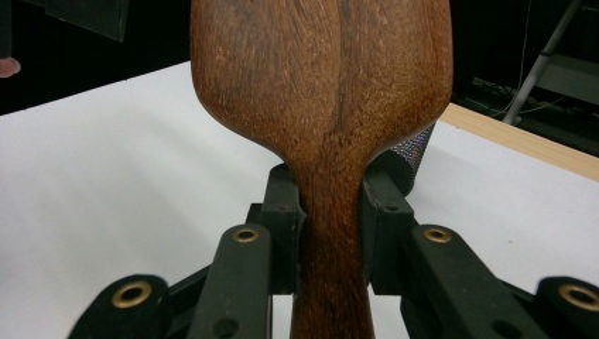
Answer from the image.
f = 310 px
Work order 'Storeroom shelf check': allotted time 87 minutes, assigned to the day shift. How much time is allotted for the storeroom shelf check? The storeroom shelf check is allotted 87 minutes.
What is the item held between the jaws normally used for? Stirring or turning food
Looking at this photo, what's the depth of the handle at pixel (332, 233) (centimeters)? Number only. 7.3
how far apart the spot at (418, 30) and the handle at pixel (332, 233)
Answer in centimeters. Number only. 5.1
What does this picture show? A black gripper is holding a dark brown wooden spatula by its handle above a white table.
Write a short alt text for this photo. A wooden spatula gripped between two black jaws over a white tabletop.
